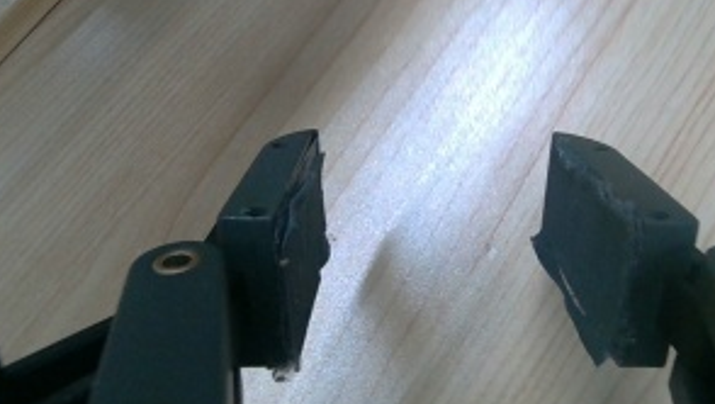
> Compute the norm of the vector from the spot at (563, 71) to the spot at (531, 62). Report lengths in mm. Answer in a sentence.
Going straight from the spot at (563, 71) to the spot at (531, 62) covers 9 millimetres.
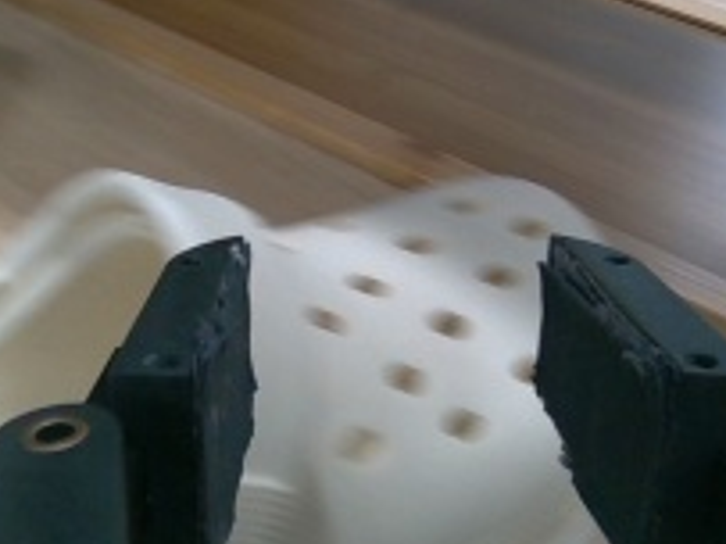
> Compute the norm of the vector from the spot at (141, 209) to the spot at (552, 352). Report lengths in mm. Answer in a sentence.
Going straight from the spot at (141, 209) to the spot at (552, 352) covers 72 millimetres.
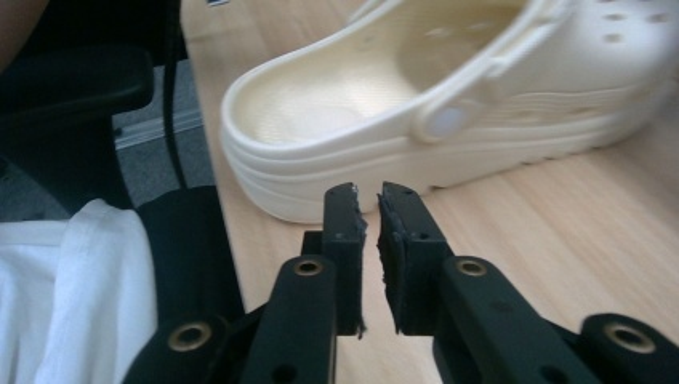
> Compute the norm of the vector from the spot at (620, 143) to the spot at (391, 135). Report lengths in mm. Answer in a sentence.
Going straight from the spot at (620, 143) to the spot at (391, 135) covers 160 millimetres.
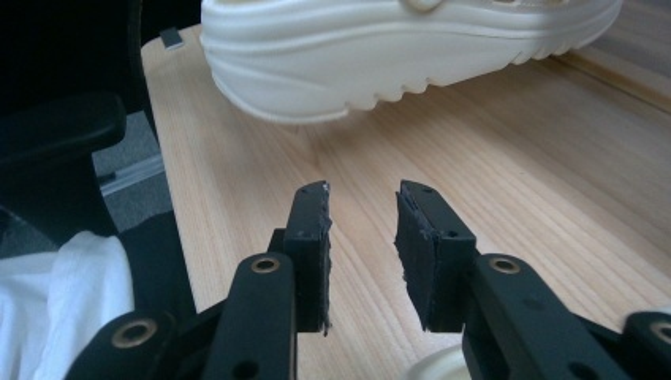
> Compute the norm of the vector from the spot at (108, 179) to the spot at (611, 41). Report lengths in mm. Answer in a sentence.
Going straight from the spot at (108, 179) to the spot at (611, 41) covers 1385 millimetres.
